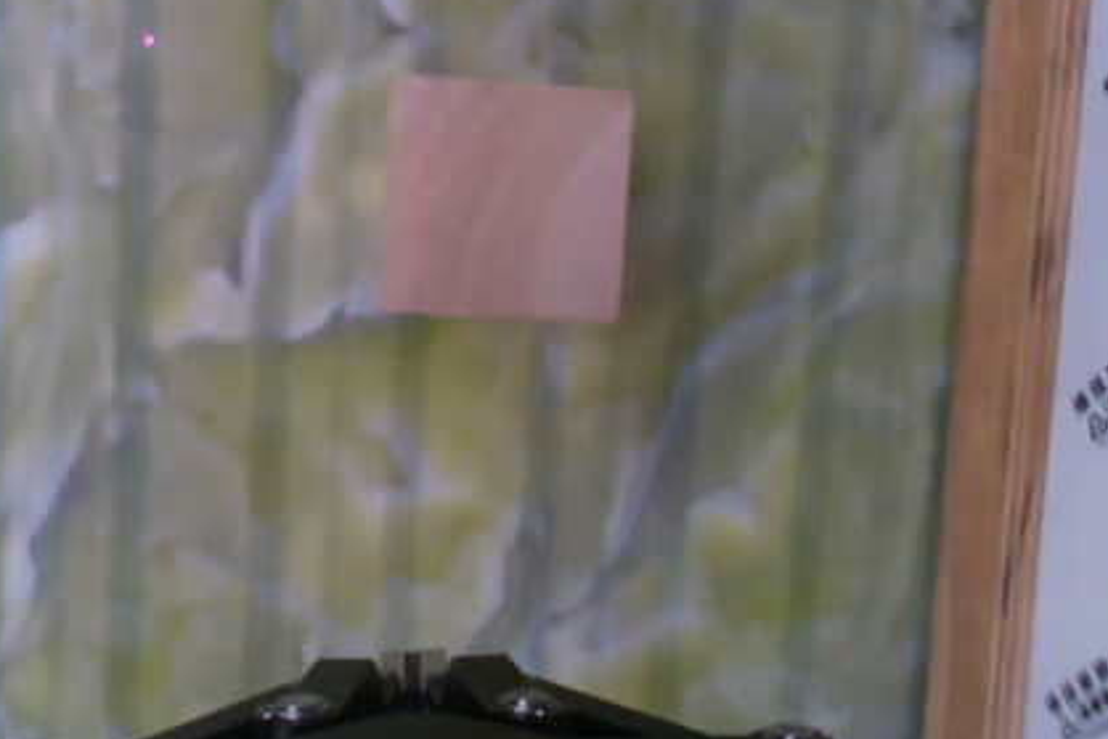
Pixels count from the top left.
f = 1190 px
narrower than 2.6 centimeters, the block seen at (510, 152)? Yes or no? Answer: No.
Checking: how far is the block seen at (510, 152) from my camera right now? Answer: That's 24.1 centimeters.
